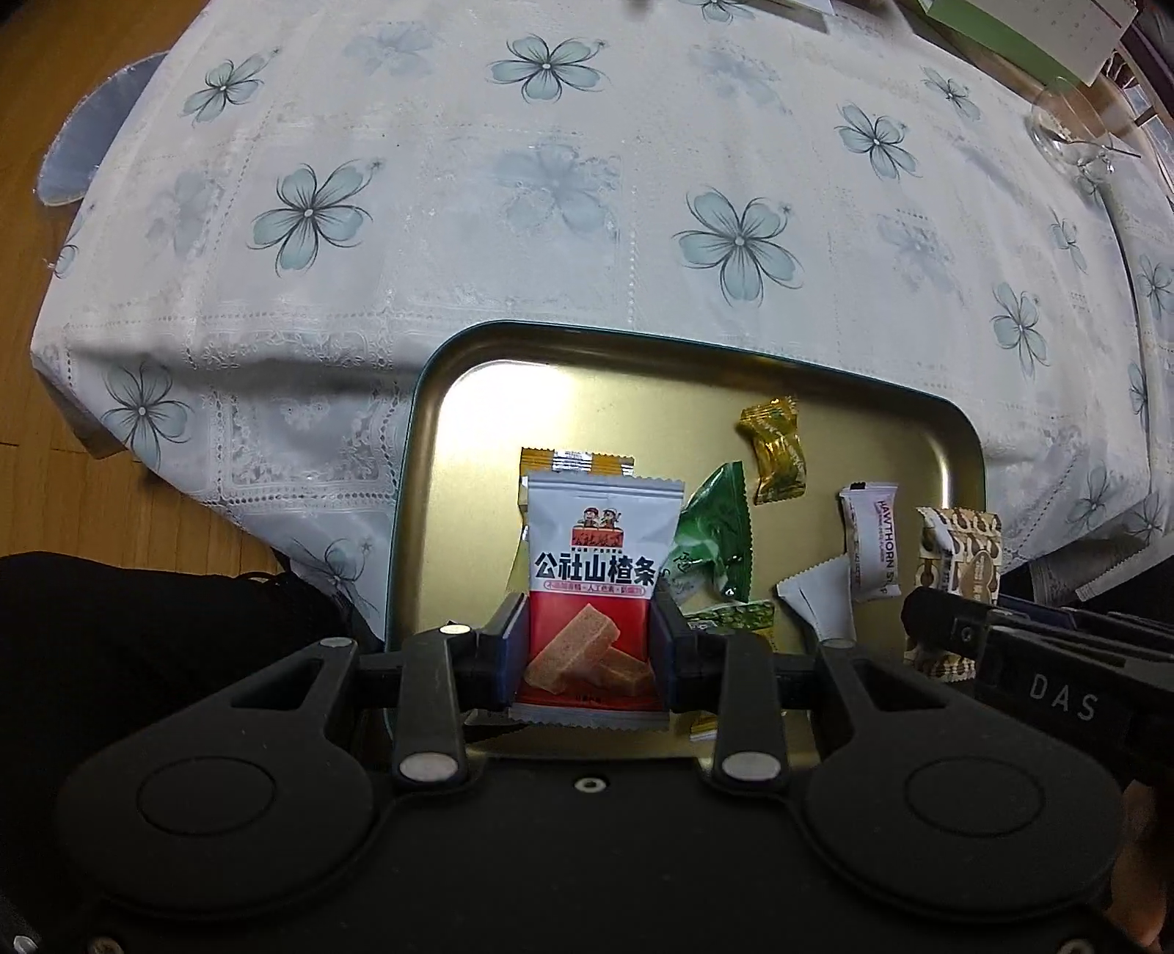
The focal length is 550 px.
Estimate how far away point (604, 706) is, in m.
0.139
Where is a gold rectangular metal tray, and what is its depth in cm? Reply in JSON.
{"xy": [503, 389], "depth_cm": 25.6}
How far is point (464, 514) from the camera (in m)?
0.247
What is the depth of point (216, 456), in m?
0.288
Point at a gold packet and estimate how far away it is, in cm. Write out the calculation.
Position in the image: (772, 425)
Opposite edges: (764, 403), (781, 500)
Apparent size = sqrt((781 - 764)**2 + (500 - 403)**2) = 98 px
Real size ~ 4.9 cm
Distance from the camera = focal length * real size / apparent size = 550 * 4.9 / 98 = 27.5 cm
